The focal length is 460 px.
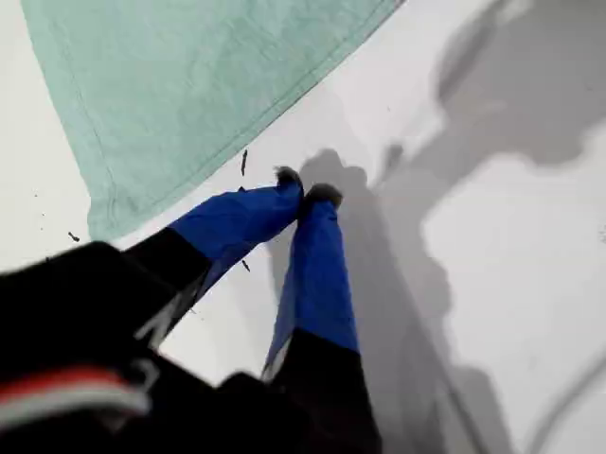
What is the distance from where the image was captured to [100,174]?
0.790ft

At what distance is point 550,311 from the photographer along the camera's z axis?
133 mm

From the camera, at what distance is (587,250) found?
4.97 inches

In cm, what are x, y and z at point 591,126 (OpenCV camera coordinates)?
(7.6, -2.6, 12.2)

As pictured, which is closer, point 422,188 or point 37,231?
point 422,188

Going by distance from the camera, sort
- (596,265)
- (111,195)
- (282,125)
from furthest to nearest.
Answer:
1. (111,195)
2. (282,125)
3. (596,265)

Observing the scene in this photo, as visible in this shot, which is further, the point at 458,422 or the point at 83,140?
the point at 83,140

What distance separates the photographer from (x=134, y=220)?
0.232 m

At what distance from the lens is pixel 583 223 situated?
126mm

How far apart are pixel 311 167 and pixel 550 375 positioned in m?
0.100

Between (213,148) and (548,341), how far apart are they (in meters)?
0.140

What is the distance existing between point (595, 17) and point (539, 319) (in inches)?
3.22

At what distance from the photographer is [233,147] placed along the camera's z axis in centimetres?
18.9

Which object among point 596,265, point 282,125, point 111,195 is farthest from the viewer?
point 111,195

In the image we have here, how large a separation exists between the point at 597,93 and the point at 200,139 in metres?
0.143

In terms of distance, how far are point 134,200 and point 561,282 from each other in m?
0.185

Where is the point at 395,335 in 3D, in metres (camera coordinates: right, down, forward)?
(0.033, 0.037, 0.160)

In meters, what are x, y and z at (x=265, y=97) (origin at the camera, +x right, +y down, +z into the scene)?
(-0.013, -0.049, 0.176)

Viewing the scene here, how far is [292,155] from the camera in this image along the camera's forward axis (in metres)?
0.172

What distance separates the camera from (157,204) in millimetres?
220

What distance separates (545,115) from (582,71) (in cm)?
1.3

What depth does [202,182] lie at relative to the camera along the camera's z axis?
0.201m
